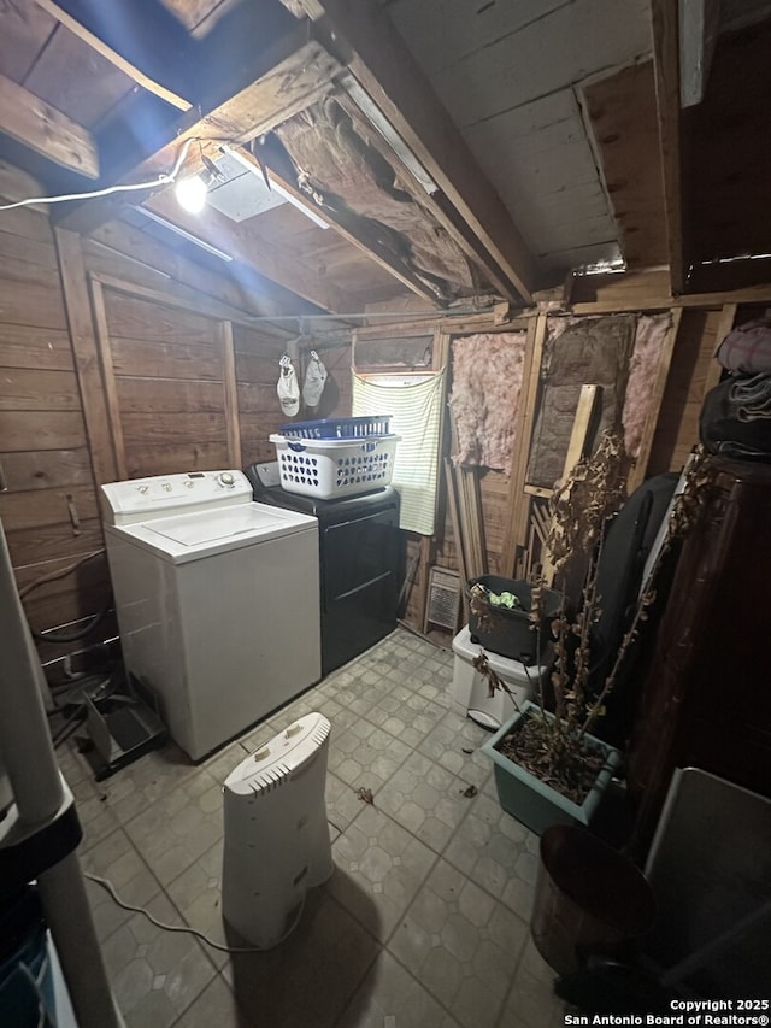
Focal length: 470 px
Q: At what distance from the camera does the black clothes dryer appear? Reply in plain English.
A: 228 centimetres from the camera.
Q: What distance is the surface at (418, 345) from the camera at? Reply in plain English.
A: It's roughly 242 centimetres from the lens.
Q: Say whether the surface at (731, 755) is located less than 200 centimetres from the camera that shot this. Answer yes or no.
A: yes
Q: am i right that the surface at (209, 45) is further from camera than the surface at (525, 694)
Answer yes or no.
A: no
